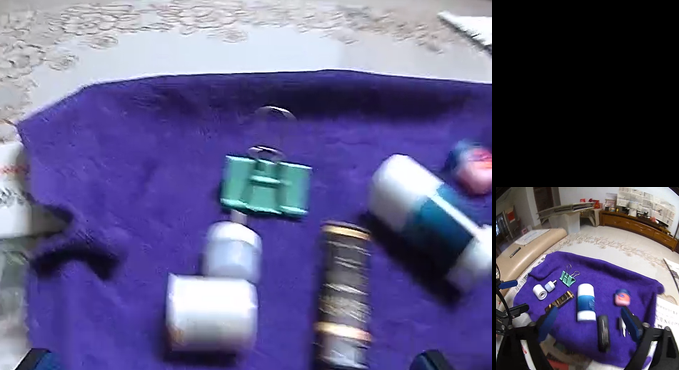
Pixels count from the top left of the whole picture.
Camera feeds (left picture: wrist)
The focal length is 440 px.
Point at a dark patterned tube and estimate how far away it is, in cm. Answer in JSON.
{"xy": [344, 301], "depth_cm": 18.8}
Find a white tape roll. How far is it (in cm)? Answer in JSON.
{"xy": [211, 323], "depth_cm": 16.1}
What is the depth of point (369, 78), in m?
0.275
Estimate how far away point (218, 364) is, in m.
0.175
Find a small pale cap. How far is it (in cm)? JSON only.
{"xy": [234, 248], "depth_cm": 18.7}
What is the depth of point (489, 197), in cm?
25.8
